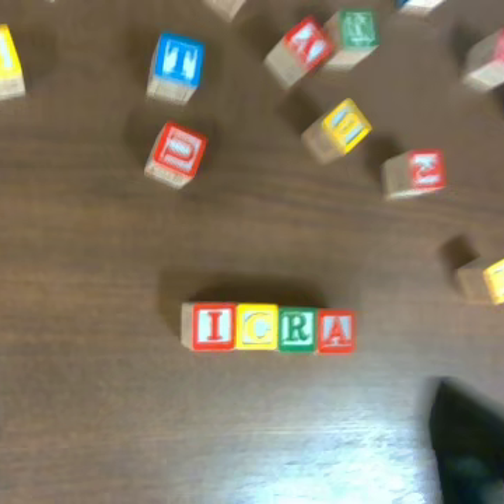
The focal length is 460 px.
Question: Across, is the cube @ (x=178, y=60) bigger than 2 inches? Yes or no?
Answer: No.

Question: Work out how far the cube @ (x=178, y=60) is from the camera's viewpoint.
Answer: The picture puts the cube @ (x=178, y=60) at a depth of 12.0 inches.

